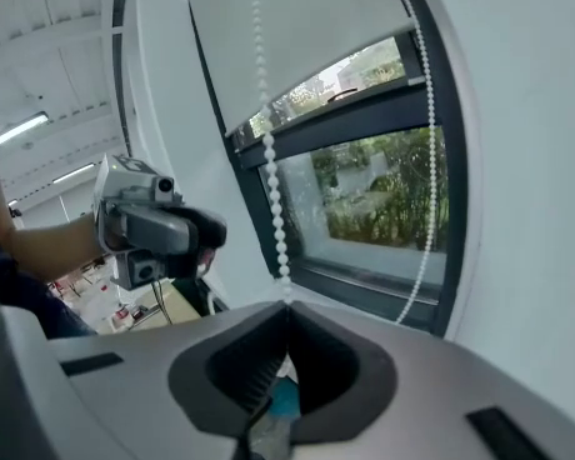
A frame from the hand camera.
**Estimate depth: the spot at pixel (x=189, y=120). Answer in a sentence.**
Its depth is about 61.5 cm.

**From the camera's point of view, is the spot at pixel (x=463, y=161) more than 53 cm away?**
No

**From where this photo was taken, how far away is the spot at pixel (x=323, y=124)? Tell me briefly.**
Around 42.8 cm.

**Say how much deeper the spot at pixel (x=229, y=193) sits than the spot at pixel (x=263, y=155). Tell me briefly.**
Roughly 11.4 cm farther from the camera.

